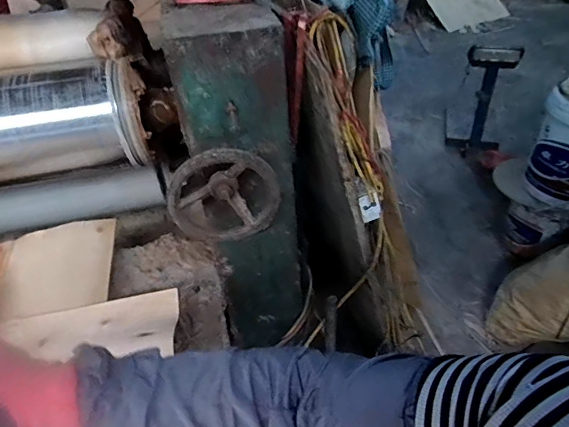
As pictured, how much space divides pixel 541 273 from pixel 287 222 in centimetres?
114.9

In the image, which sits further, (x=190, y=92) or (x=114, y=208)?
(x=114, y=208)

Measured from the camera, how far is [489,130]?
253.1 cm

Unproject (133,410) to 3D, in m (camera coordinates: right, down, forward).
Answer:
(-0.101, 0.132, 0.296)

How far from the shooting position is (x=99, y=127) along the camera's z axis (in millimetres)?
803

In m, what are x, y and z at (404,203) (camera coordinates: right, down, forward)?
(0.624, -0.051, 2.223)

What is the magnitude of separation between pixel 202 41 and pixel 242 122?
5.15 inches

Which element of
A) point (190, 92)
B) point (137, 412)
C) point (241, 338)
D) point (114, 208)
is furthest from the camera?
point (114, 208)

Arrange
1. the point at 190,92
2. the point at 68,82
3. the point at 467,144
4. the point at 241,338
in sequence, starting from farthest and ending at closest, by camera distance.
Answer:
1. the point at 467,144
2. the point at 241,338
3. the point at 68,82
4. the point at 190,92

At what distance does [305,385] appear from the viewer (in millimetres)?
344

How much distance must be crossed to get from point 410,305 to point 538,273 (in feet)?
1.547

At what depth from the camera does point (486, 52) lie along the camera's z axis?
7.577 ft

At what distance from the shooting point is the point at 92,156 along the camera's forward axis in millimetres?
862

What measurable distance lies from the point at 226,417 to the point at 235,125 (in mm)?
423

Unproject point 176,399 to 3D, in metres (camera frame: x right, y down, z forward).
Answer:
(-0.076, 0.132, 0.311)

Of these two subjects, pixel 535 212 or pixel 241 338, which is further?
pixel 535 212

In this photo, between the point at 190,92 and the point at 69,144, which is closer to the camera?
the point at 190,92

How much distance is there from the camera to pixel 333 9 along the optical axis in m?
0.689

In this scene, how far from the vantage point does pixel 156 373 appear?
31.4 centimetres

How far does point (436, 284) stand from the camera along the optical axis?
1790 millimetres

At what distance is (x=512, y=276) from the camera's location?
64.74 inches

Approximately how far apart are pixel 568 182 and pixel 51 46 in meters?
1.632

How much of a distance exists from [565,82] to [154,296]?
1.505 m
